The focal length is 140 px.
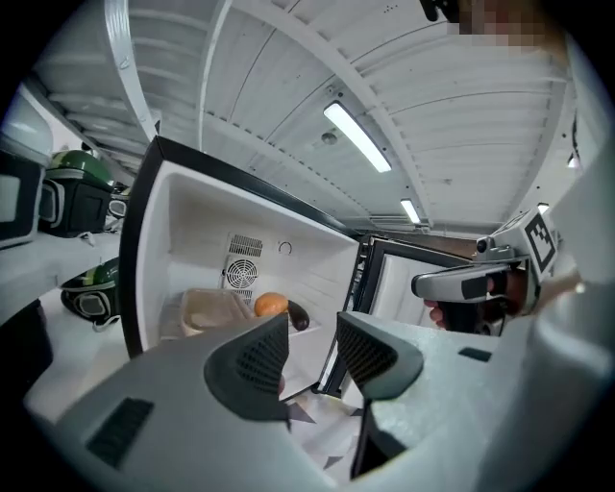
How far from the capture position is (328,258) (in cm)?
39.2

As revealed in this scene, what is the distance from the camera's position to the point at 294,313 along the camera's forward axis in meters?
0.334

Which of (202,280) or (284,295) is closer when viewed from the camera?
(202,280)

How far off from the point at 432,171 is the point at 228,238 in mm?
2854

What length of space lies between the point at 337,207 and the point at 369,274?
460.5 centimetres

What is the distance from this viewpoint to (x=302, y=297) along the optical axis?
43.2 centimetres

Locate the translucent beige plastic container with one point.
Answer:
(207,309)

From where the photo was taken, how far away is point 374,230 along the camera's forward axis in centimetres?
512.4

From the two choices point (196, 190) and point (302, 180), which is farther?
point (302, 180)

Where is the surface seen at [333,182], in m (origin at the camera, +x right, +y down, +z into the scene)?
(0.579, -1.473, 3.257)

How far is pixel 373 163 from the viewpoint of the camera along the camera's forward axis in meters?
1.715

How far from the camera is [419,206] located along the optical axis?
9.745 ft

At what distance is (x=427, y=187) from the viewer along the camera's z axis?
222.7 cm

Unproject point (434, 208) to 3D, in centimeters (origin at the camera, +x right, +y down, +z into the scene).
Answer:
(299.5, -86.1, 277.6)

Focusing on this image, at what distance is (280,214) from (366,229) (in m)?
5.584

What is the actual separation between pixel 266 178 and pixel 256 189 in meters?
4.062

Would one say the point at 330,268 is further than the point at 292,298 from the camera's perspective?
No

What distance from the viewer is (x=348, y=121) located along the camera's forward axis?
1179 millimetres
